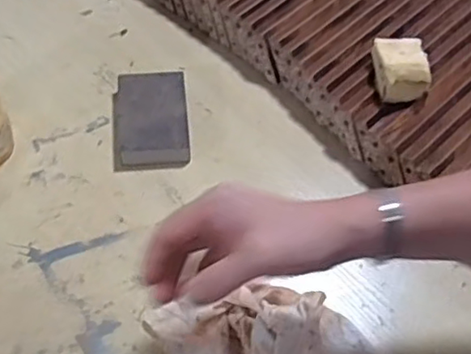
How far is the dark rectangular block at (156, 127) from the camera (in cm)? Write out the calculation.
Edge pixels: (149, 73), (149, 170)
Actual size ≈ 9.8 cm
Apparent size = 170 - 73 = 97 px
Focal length ≈ 620 px
Depth = focal length * actual size / apparent size = 620 * 9.8 / 97 = 62.6 cm
